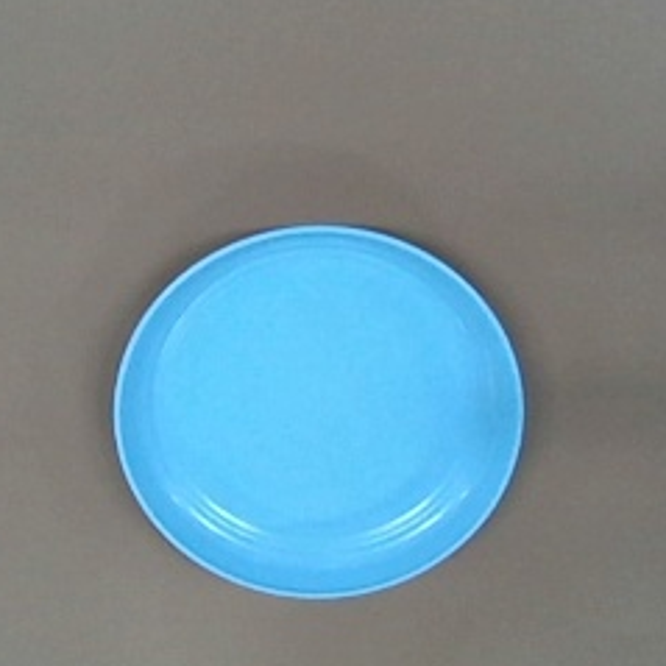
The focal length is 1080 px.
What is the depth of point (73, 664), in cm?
60.4
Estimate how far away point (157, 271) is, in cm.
52.0
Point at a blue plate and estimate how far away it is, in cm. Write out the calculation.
Location: (316, 388)
Edge pixels: (115, 412), (522, 412)
Apparent span = 522 - 115 = 407 px
Actual span ≈ 19.9 cm
Distance = focal length × actual span / apparent span = 1080 × 19.9 / 407 = 52.8 cm
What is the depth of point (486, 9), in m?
0.472
